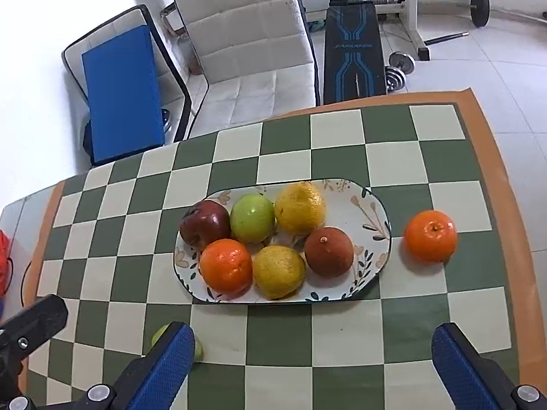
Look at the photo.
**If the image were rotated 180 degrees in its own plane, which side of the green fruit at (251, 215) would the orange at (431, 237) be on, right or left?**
Left.

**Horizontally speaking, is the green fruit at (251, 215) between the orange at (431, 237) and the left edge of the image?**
Yes.

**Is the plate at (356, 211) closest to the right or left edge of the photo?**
Right.

